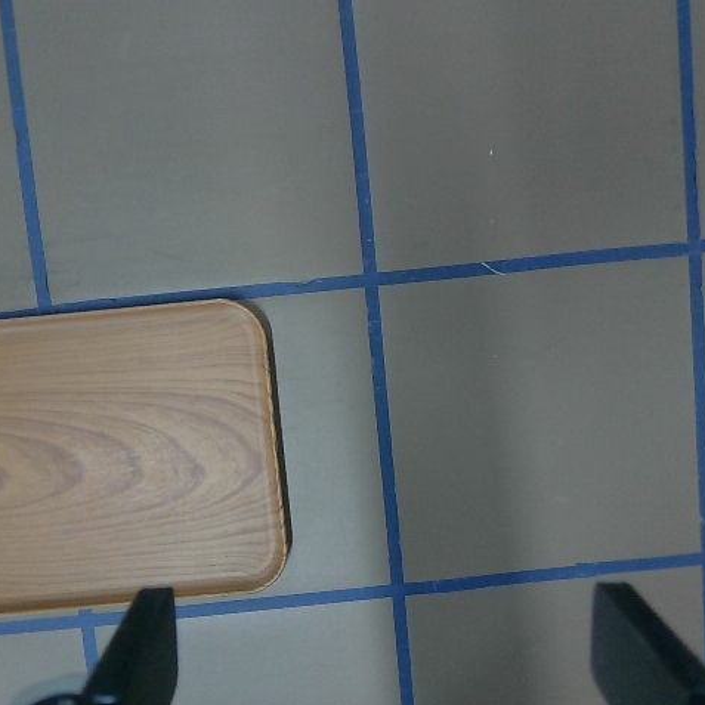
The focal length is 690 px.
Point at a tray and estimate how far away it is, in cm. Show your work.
Location: (80, 458)
Edge pixels: (55, 315), (81, 605)
Size in pixels = sqrt((81 - 55)^2 + (605 - 315)^2) = 291 px
Physical size: about 22.5 cm
Distance = focal length * physical size / size in pixels = 690 * 22.5 / 291 = 53.4 cm
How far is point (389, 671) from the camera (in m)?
0.54
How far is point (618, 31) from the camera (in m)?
0.49
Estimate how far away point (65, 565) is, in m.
0.53
